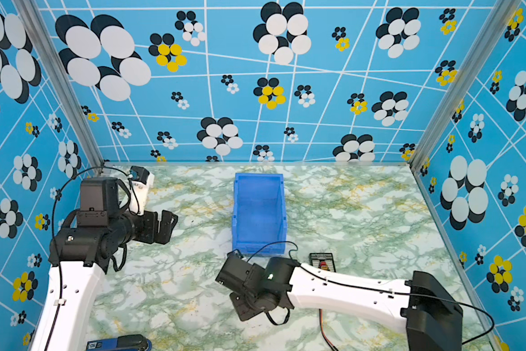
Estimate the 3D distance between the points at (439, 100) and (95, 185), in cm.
105.5
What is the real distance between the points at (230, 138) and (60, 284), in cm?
83.6
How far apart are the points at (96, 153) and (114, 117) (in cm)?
18.1
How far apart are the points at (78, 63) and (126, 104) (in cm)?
17.6
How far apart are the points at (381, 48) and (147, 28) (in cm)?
65.1
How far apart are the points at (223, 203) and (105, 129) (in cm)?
48.4
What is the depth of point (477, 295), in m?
0.945
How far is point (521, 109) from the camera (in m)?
0.805
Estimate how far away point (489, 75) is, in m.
0.900
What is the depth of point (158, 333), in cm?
85.3
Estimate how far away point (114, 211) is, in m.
0.569
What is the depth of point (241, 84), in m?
1.028
